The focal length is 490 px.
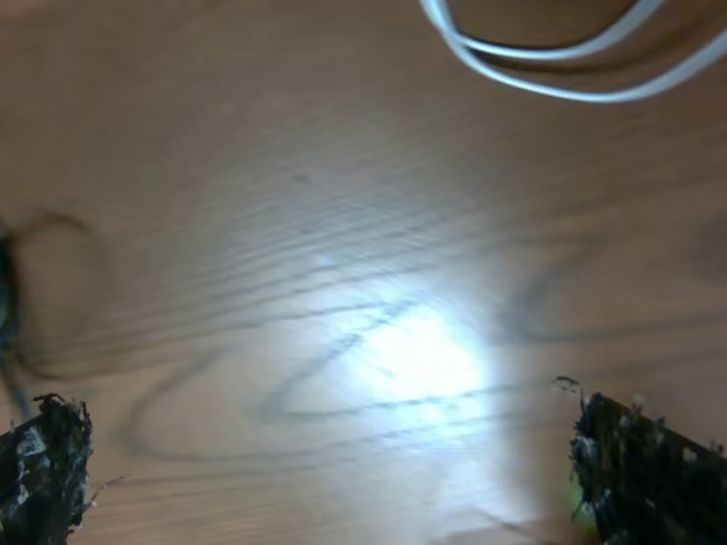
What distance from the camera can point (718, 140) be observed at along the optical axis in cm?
21.5

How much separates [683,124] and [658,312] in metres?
0.088

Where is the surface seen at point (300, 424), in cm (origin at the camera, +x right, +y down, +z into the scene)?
(-3.7, 8.8, 28.1)

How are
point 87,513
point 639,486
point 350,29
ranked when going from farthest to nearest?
point 87,513 > point 350,29 > point 639,486

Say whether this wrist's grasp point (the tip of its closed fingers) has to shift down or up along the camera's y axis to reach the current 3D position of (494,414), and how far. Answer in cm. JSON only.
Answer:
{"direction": "down", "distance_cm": 4.3}

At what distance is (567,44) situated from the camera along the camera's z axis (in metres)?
0.201

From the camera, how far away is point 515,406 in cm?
27.1

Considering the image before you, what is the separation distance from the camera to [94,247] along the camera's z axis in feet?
0.791

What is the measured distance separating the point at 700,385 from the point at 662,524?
0.217 metres

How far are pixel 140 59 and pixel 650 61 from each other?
21.1cm

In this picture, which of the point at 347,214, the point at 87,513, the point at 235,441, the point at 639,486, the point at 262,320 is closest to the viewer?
the point at 639,486

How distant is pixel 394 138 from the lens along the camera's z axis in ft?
0.713

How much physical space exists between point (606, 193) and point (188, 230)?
193mm

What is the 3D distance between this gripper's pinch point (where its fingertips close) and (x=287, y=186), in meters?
0.154

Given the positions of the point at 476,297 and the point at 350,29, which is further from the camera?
the point at 476,297

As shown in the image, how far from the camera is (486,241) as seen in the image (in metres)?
0.235

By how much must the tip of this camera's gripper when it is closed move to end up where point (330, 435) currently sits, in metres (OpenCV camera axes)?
(-0.010, 0.060, 0.190)

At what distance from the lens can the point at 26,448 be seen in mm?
73

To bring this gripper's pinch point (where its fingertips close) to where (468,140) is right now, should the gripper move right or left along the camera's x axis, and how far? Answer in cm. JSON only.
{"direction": "right", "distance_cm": 5.4}

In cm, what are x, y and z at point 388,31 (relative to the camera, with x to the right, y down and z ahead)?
(1.0, -9.8, 20.0)

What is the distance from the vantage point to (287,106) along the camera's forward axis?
0.697 feet

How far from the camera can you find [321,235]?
236mm

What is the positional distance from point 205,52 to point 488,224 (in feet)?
0.482

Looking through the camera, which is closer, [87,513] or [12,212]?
[12,212]

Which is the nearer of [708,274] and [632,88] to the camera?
[632,88]

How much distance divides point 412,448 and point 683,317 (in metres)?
0.153

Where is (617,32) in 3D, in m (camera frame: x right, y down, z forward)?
(0.099, -0.094, 0.200)
